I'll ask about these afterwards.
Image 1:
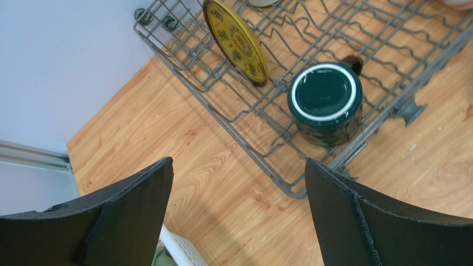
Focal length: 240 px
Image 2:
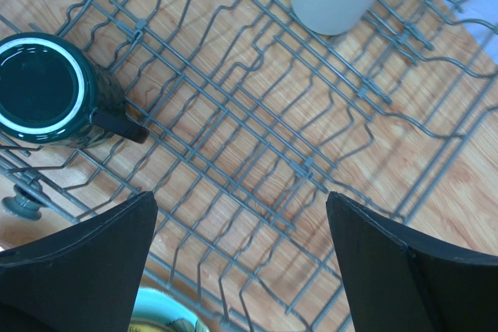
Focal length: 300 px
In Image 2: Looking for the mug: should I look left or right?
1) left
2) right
1) left
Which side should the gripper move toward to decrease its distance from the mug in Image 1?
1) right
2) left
1) right
